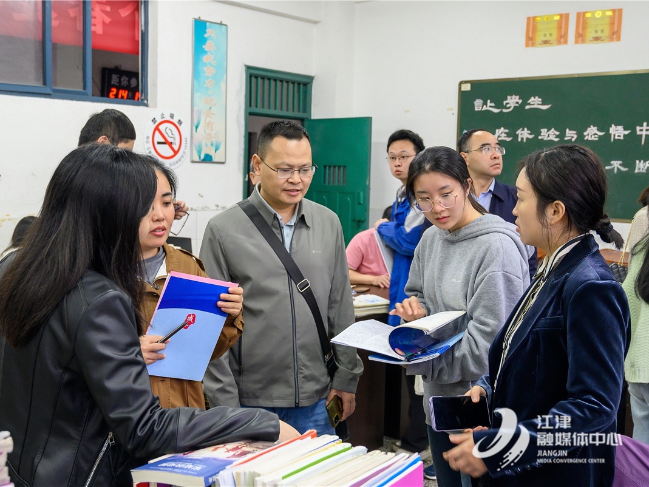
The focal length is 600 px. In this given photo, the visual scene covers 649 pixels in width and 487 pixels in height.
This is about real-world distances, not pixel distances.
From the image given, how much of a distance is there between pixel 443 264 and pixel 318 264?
1.40ft

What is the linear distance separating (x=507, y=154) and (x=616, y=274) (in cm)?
307

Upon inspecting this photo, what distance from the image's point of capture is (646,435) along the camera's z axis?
7.16ft

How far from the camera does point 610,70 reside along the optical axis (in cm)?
484

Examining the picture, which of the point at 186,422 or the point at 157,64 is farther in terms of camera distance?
the point at 157,64

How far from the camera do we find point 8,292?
3.74ft

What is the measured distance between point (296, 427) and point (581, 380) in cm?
108

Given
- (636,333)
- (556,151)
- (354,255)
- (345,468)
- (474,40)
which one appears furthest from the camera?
(474,40)

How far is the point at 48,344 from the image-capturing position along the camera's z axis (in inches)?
43.0

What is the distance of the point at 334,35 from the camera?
6351 millimetres

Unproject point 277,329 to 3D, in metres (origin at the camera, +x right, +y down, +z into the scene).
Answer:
(-0.15, 0.28, 1.95)

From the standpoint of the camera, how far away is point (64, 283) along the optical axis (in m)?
1.08

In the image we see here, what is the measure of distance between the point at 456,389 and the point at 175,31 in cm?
441

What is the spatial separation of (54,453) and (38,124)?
12.6 ft

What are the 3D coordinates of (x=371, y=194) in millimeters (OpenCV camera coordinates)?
(508, -524, 6398)

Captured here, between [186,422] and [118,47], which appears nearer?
[186,422]

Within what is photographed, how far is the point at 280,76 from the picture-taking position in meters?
6.12

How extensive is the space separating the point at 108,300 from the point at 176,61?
14.9ft

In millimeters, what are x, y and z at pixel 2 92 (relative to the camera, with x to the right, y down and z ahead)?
(-2282, -1070, 4234)

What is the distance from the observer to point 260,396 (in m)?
1.96

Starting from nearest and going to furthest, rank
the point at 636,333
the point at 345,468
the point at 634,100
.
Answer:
the point at 345,468 → the point at 636,333 → the point at 634,100

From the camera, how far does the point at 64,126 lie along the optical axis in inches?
177

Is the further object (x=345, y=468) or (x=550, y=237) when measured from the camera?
(x=550, y=237)
